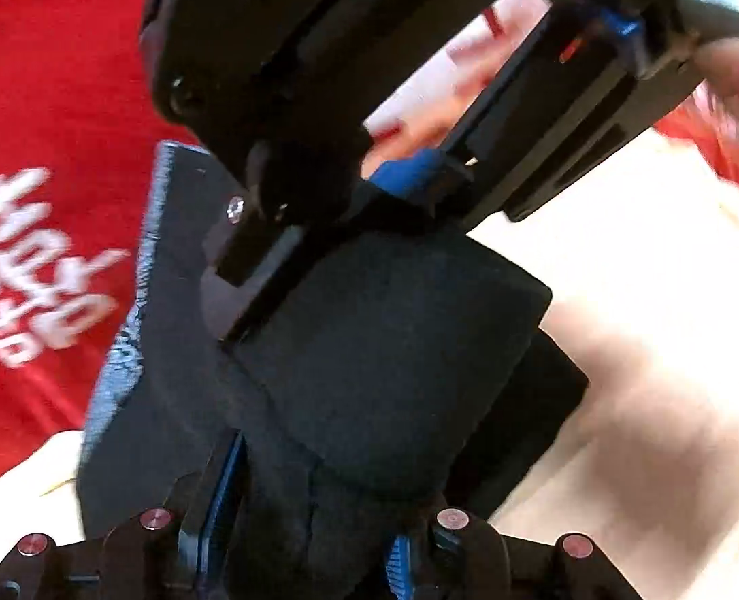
Q1. Between point (652, 479) and point (72, 320), which is further from where the shot was taken?
A1. Point (72, 320), it's more distant.

Q2. Between point (96, 248) and point (378, 466), which is further from where the shot was taken?
A2. Point (96, 248), it's more distant.

Q3. Between point (572, 467) and point (103, 232), which is further from where the shot was taken?
A3. Point (103, 232), it's more distant.

Q4. Is point (90, 257) in excess of 520 mm from the lens?
A4. Nope.

Q5. Point (72, 320) is how far from point (572, 467)?
A5. Close to 365 mm.

Q6. Calculate the distance from point (652, 479) to point (96, 248).
A6. Around 398 mm.

